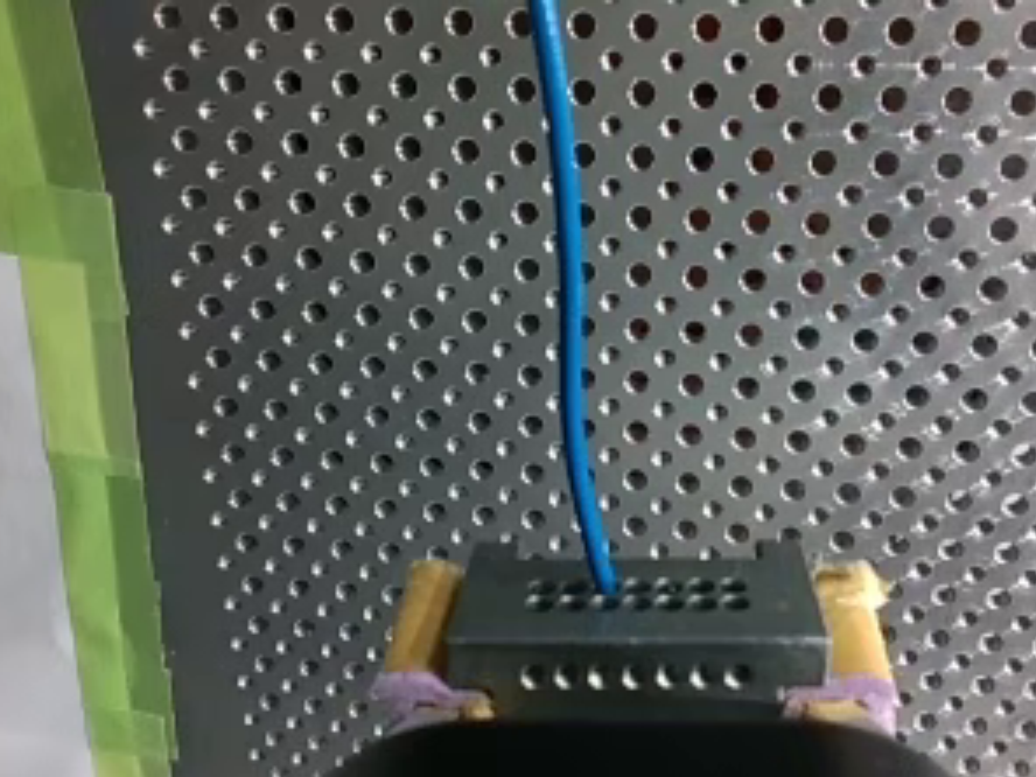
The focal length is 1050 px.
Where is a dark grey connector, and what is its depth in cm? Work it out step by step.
Pixel: (624, 635)
Edges: (446, 630), (824, 630)
Size in the image = 824 − 446 = 378 px
Actual size ≈ 4.1 cm
Distance from the camera = focal length × actual size / size in the image = 1050 × 4.1 / 378 = 11.4 cm
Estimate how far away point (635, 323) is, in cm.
38.2
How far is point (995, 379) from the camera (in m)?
0.370
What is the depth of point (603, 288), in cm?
37.3
